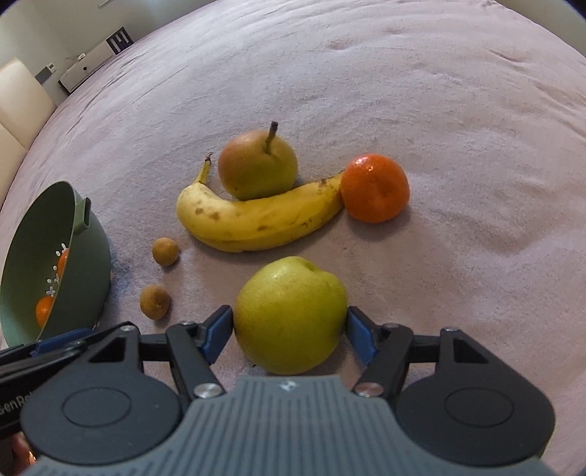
camera-to-spotted yellow banana near [256, 216] distance ... 7.3 inches
more remote of the round yellow-green apple-like fruit near [291, 317] and the brown stem near [271, 136] ... the brown stem
far object the loose orange mandarin near [375, 189] vs the pinkish-mauve plush cloth near [458, 110] ... the pinkish-mauve plush cloth
